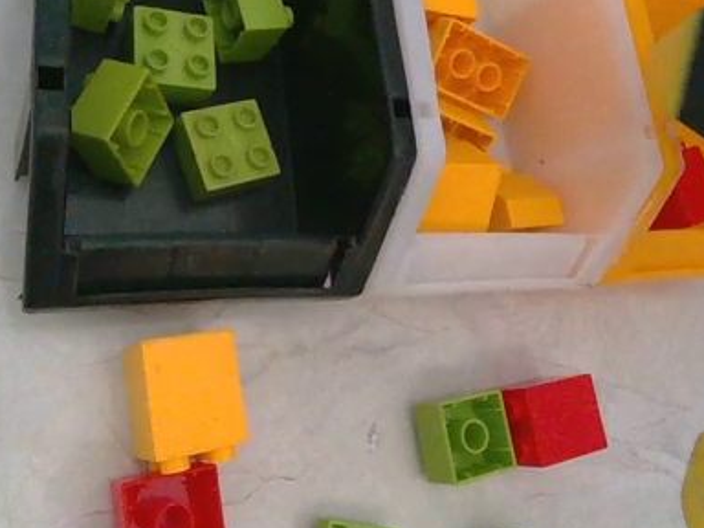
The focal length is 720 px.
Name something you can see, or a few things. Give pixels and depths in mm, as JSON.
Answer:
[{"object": "black bin", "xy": [365, 33], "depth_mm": 249}, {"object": "orange brick", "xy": [184, 395], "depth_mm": 235}]

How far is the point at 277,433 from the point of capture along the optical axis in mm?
280

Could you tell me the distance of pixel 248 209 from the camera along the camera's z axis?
11.44 inches

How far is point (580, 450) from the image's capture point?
0.308 m

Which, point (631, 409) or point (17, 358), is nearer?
point (17, 358)

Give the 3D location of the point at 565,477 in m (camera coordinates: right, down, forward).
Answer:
(0.097, 0.097, 0.341)

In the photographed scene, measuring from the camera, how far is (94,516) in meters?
0.244

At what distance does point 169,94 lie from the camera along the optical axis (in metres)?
0.268

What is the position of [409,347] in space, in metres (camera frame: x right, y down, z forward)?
(0.024, 0.035, 0.316)

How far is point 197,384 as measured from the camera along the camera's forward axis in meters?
0.237

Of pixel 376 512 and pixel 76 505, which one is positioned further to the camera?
pixel 376 512

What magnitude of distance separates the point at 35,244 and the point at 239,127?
0.319 feet

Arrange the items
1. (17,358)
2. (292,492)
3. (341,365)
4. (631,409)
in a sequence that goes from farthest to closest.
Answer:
(631,409), (341,365), (292,492), (17,358)

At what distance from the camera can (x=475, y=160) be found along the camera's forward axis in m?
0.296

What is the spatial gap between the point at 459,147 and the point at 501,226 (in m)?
0.040

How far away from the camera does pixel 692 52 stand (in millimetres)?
233

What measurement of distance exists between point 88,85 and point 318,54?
9.0cm

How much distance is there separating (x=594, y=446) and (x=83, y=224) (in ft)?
0.739
